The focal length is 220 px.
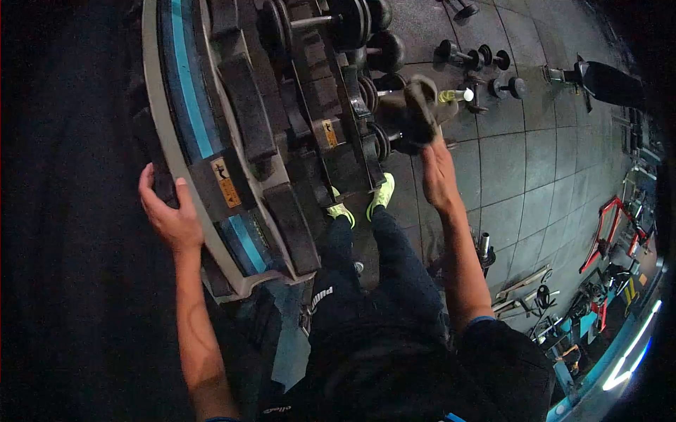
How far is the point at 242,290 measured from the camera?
0.36m

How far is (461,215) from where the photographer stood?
32.5cm

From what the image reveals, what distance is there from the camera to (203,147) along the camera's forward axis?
0.30m

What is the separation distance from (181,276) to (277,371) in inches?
24.48

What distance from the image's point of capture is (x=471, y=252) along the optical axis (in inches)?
12.54

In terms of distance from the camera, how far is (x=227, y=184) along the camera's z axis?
12.54 inches

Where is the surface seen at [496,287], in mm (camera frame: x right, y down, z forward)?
(1629, 751, 1722)

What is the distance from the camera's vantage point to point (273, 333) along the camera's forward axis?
78.0 cm

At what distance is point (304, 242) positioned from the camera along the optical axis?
351mm

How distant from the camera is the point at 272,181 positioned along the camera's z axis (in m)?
0.33

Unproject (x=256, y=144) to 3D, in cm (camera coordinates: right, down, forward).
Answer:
(-11.0, -9.6, 26.8)

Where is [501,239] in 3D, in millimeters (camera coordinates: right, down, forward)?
(1386, 203, 1459)

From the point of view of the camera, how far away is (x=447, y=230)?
1.139 ft

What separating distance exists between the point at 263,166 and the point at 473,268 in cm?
38.0
